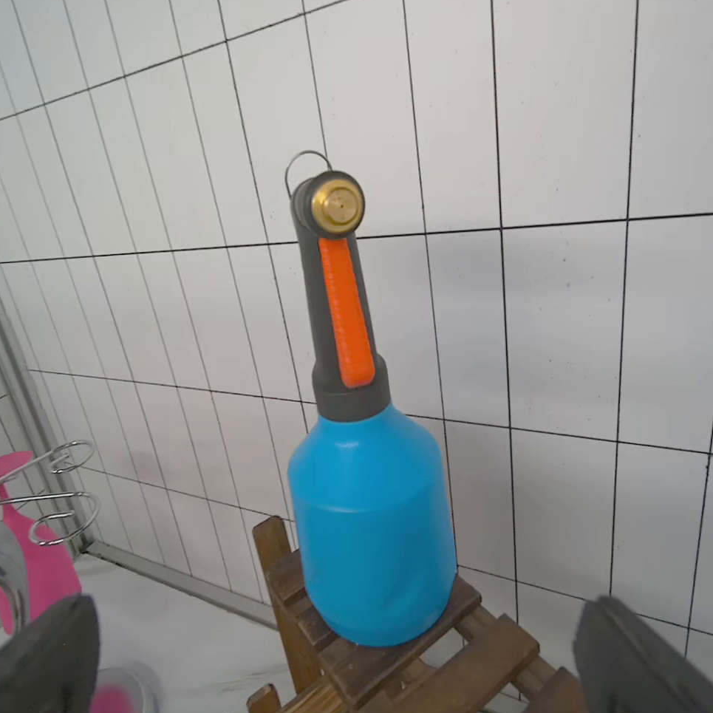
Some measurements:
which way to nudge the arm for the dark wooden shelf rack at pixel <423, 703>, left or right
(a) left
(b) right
(b)
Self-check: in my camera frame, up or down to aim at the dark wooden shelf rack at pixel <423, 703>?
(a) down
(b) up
(a)
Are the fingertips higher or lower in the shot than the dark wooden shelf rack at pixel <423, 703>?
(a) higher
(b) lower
(a)
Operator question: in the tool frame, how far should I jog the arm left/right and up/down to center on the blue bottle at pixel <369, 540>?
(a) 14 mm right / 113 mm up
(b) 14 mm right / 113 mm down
(b)
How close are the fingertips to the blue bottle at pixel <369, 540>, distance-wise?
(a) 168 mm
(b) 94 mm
(a)
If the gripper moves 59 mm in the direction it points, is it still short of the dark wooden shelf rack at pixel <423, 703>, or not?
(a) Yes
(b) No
(a)
